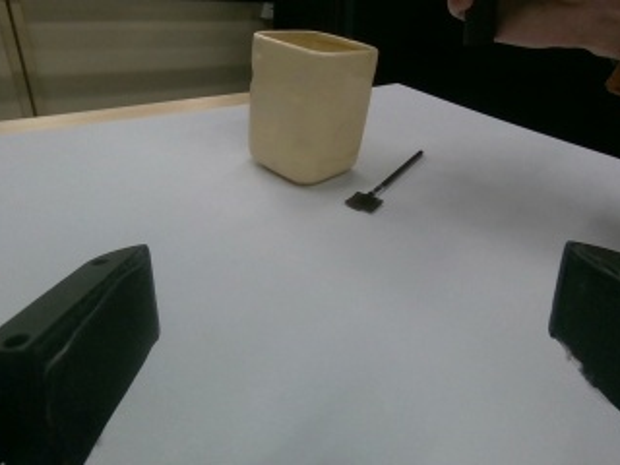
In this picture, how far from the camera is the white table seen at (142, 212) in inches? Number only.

11.8

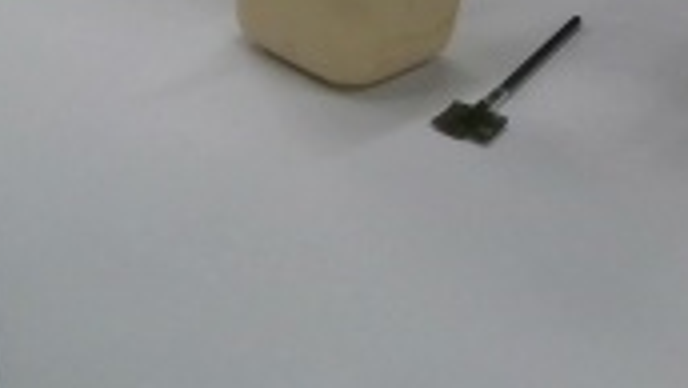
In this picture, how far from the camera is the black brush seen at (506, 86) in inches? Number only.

15.6

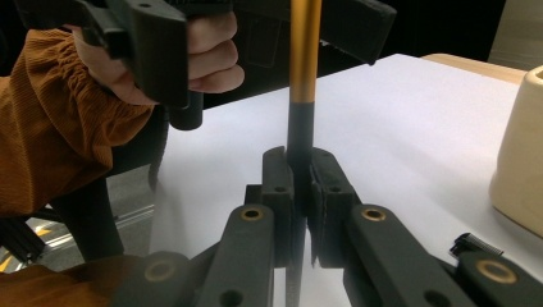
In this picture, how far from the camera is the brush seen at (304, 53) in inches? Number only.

3.0

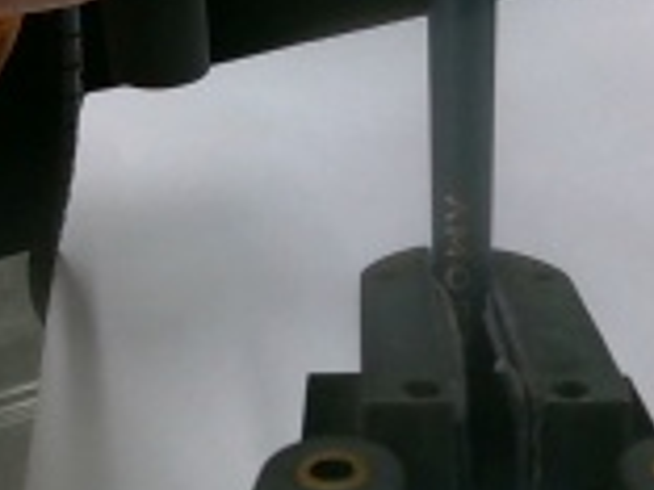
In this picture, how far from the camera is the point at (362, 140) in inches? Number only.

16.1

